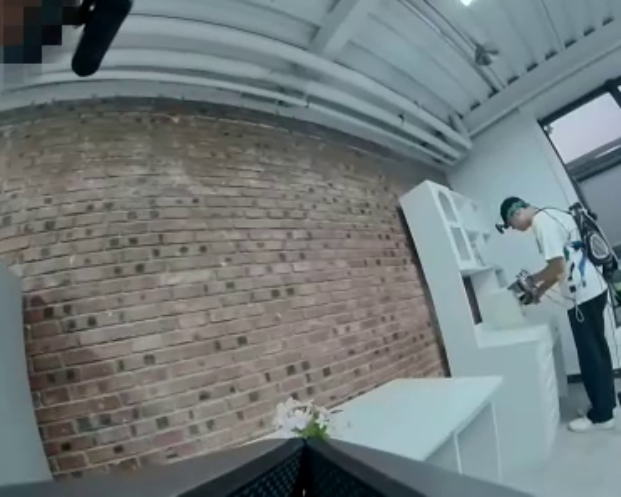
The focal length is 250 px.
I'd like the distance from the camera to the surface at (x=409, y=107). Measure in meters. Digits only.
1.820
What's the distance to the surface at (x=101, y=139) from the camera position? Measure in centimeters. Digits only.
101.0
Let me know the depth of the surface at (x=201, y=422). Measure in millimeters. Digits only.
723
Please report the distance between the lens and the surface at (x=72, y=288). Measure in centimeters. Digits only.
71.1
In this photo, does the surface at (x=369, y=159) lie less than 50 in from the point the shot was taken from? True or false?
false
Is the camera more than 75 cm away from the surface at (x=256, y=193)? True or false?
true
